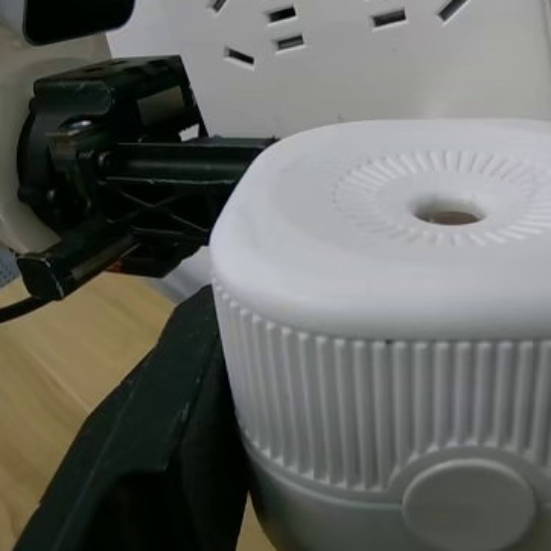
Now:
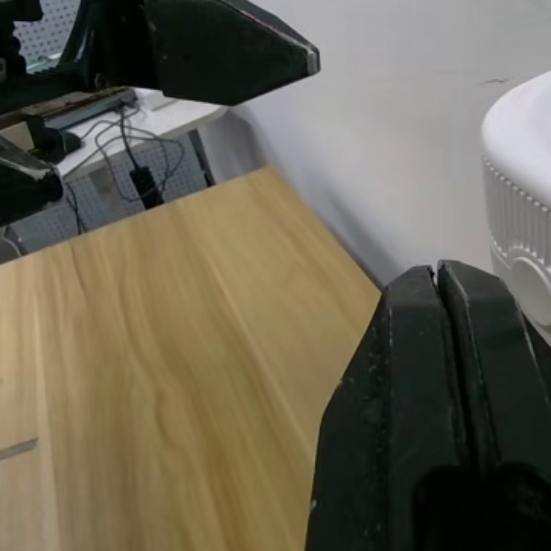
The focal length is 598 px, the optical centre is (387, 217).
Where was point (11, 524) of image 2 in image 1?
out of view
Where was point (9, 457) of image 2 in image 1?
out of view
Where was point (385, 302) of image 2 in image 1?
on the gripper
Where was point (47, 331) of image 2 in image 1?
out of view
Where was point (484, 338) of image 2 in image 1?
on the gripper
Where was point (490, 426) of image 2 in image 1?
on the gripper
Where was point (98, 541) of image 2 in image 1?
out of view
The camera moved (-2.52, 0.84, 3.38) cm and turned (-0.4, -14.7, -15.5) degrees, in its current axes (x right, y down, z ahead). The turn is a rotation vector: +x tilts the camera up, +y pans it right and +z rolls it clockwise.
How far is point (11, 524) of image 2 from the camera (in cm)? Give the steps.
Match in image 1: out of view, so can't triangulate
Estimated depth ≈ 34.4 cm
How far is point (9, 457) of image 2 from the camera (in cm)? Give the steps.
Match in image 1: out of view, so can't triangulate
Estimated depth ≈ 38.2 cm
